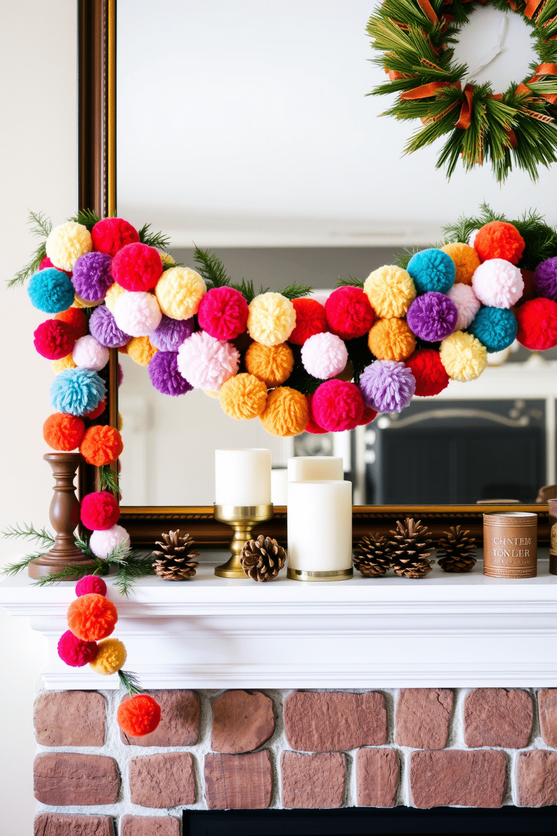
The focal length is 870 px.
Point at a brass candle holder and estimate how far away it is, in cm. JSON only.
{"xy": [241, 532], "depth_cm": 116.2}
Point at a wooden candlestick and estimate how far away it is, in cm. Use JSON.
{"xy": [62, 520], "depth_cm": 113.5}
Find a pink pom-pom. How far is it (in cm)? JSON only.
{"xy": [207, 361], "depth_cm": 108.8}
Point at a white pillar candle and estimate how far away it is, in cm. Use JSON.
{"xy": [320, 526], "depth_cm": 111.0}
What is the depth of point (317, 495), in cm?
111.1
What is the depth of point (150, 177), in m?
1.223
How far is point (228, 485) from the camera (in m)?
1.144
